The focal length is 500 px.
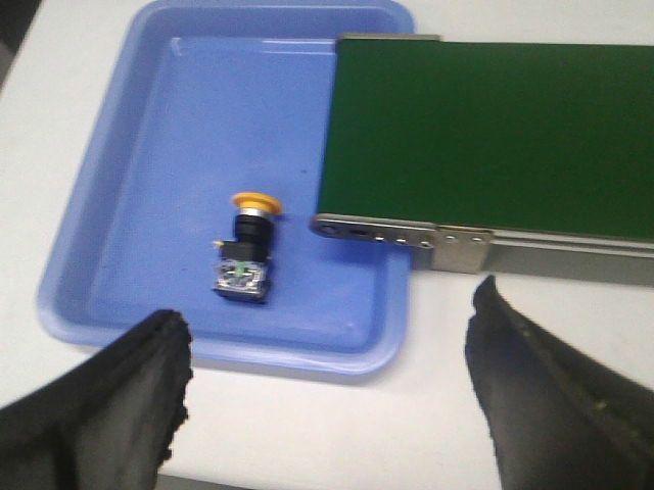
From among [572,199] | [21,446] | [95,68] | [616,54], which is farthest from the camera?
[95,68]

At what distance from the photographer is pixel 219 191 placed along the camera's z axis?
409 millimetres

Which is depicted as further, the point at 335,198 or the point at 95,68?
the point at 95,68

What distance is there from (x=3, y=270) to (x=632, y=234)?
44.8cm

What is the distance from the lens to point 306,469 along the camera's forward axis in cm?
32.0

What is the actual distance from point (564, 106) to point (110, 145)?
0.343 metres

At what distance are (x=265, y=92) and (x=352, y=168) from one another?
0.159 meters

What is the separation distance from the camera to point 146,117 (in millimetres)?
446

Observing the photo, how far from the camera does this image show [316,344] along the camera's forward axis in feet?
1.145

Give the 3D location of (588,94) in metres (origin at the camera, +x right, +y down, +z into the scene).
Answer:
(0.174, -0.086, 0.338)

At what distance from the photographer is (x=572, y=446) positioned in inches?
2.97

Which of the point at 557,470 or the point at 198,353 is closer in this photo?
the point at 557,470

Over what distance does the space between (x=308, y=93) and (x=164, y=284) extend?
0.665ft

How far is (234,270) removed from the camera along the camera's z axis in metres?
0.348

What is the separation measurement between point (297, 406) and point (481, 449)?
12.0 centimetres

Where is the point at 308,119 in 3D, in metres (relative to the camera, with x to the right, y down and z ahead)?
(-0.017, -0.088, 0.430)

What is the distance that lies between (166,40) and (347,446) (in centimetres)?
38.8

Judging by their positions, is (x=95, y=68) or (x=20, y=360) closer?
(x=20, y=360)

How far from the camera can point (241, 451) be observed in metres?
0.329

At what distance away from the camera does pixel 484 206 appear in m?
0.310

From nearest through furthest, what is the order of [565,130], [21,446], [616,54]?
[21,446] < [565,130] < [616,54]

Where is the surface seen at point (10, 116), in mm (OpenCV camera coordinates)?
(-293, -98, 467)

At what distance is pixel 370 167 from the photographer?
1.082 feet
